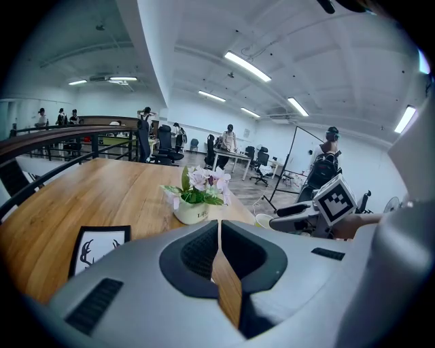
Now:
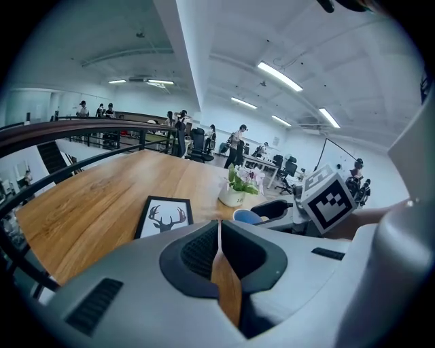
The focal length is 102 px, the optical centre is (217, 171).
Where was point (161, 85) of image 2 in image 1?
[124, 83]
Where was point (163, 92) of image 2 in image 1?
[126, 90]
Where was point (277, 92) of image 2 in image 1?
[245, 84]
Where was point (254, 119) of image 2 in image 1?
[223, 112]
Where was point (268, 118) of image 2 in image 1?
[237, 111]
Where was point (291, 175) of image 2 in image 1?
[264, 164]
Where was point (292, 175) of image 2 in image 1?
[265, 164]
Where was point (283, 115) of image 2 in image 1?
[251, 107]
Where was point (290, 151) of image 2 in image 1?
[261, 141]
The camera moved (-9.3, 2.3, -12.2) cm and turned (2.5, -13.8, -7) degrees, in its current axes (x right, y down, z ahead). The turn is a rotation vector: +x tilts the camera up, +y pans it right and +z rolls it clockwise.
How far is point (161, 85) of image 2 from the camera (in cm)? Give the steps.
Same point in image 1: (124, 83)
Lens distortion: too large to triangulate
Depth by eye: about 358.7 cm
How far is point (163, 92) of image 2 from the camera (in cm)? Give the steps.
Same point in image 1: (126, 90)
Lens distortion: too large to triangulate
Depth by eye: about 415.5 cm
